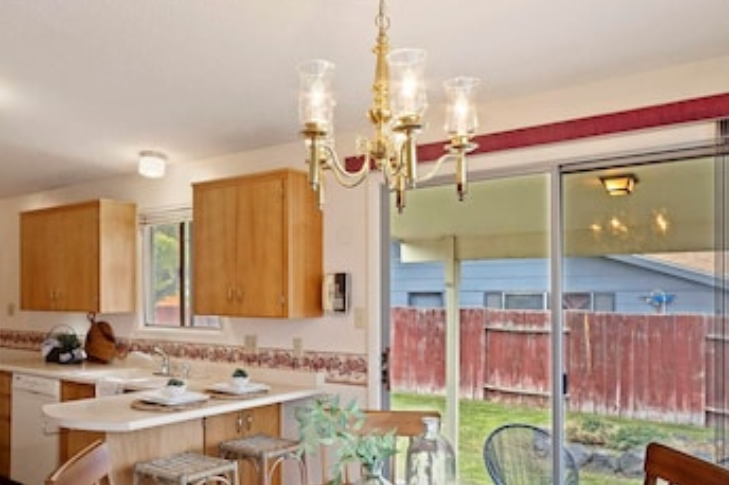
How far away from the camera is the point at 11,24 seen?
8.43 feet

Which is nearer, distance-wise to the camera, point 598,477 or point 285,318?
point 598,477

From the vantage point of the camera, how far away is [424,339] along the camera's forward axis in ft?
11.5

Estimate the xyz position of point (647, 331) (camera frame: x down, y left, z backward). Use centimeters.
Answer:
(39, -121, -285)

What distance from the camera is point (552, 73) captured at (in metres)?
2.84

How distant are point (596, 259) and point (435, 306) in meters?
0.87

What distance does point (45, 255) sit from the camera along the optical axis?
4979 millimetres

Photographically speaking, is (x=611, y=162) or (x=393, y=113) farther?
(x=611, y=162)

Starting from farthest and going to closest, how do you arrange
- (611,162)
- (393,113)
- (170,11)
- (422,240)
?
(422,240)
(611,162)
(170,11)
(393,113)

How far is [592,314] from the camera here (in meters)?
2.98

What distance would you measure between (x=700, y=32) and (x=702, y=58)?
9.1 inches

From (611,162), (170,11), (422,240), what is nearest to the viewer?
(170,11)

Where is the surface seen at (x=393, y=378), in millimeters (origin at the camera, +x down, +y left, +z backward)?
(748, -149, -3526)

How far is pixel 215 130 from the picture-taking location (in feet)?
12.3

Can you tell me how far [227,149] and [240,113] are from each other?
2.27 feet

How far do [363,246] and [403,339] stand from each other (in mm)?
560

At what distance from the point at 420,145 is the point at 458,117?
1599mm

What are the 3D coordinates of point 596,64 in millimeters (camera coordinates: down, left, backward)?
(-724, -942, -2751)

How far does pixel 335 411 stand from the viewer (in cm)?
162

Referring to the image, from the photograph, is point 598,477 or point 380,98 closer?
point 380,98

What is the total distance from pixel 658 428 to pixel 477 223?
124cm

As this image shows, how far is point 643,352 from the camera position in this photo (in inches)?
113

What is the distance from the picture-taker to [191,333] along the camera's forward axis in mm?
4423
